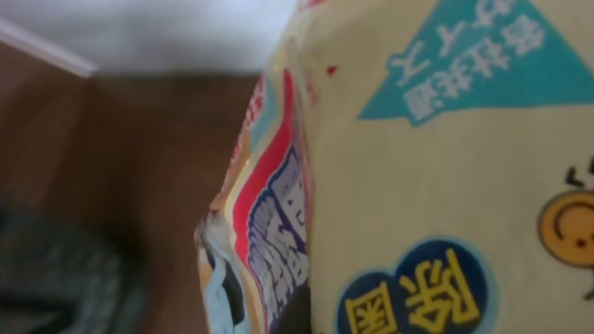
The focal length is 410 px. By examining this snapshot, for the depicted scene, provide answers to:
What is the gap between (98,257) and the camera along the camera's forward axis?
0.54 m

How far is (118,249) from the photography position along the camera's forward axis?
0.59m

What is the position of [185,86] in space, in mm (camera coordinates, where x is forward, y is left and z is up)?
(602, 159, 116)

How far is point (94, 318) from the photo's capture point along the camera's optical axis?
0.50 metres

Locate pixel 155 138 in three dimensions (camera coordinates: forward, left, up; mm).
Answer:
(616, 206, 42)

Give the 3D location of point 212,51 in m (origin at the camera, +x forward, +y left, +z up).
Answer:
(0.487, 0.099, 0.136)

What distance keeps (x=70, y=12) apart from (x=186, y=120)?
0.600ft

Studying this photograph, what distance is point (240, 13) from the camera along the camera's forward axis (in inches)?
15.01

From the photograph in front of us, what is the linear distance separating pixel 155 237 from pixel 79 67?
332 millimetres

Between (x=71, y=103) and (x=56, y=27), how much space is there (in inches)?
13.28

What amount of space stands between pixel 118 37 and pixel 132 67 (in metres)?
0.10

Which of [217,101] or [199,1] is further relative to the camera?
[217,101]

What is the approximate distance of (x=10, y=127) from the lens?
769 mm

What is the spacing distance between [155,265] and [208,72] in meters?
0.26

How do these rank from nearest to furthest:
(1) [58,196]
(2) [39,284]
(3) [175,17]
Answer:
(3) [175,17] → (2) [39,284] → (1) [58,196]

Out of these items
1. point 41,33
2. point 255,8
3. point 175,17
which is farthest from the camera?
point 41,33

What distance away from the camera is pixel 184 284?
488 mm

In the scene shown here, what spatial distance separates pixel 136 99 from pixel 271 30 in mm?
374

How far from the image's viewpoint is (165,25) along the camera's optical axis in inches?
17.81

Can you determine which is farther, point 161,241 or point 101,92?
point 101,92

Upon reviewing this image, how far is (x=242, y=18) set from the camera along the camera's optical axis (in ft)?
1.27

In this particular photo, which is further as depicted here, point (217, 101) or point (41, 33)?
point (41, 33)

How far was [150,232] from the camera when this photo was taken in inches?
21.99
